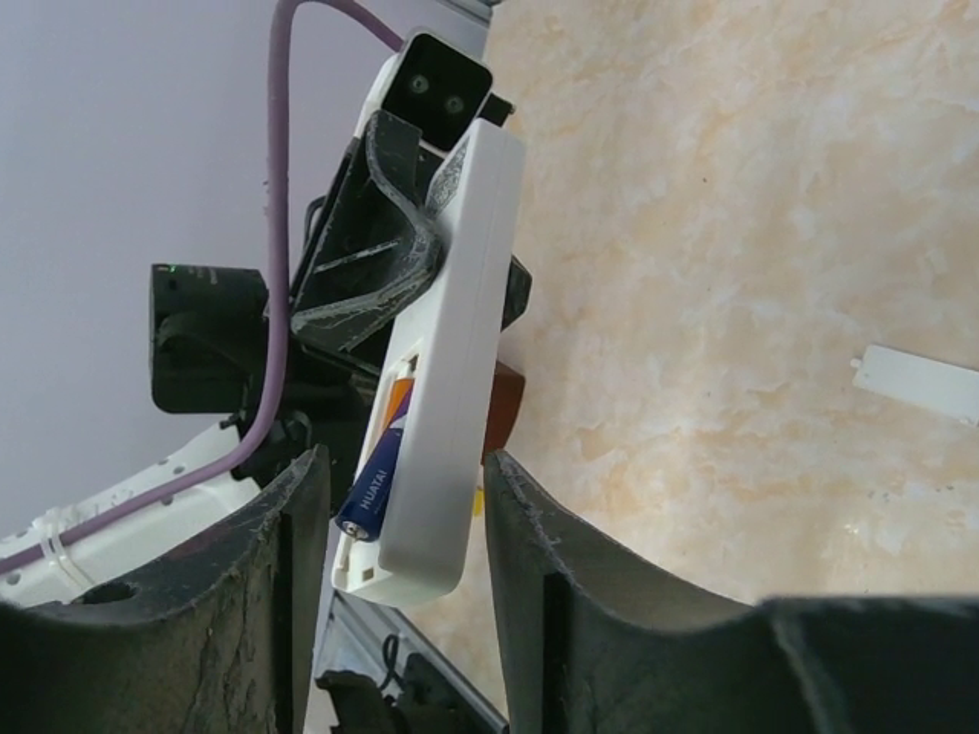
- the blue battery seen at (x=370, y=487) left-right offset from the fingertips: Left by 8 mm.
- the remote seen at (x=447, y=350) horizontal offset from tool tip: Right by 10 mm.
- gripper approach distance the remote seen at (x=447, y=350): 30 mm.
